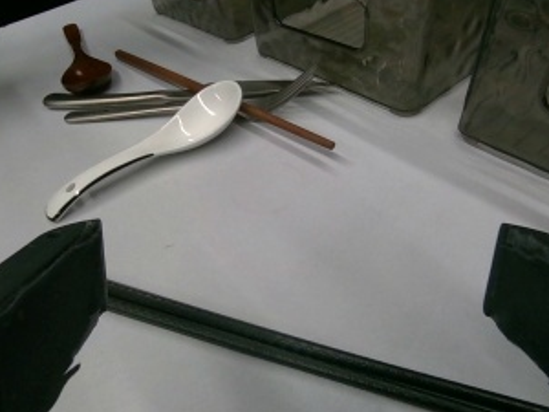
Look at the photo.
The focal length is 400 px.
- deeper object, the spot at pixel <317, 392> vs the spot at pixel <301, 257>: spot at pixel <301, 257>
- the spot at pixel <264, 401> distance from viewpoint (millimetres): 138
- lens-to-spot at pixel <174, 224> distance (millimetres): 204
- more remote of the spot at pixel <114, 326> and the spot at pixel <37, 43>: spot at pixel <37, 43>
- dist the spot at pixel <301, 257> to the spot at pixel <317, 392> (millimetres): 58
- depth reading for the spot at pixel <524, 200> (millimetres): 184
- range the spot at pixel <114, 326> to the spot at pixel <524, 200> (millimetres): 189
- line length the spot at pixel <174, 224> to the spot at pixel <264, 401> (millimetres): 100
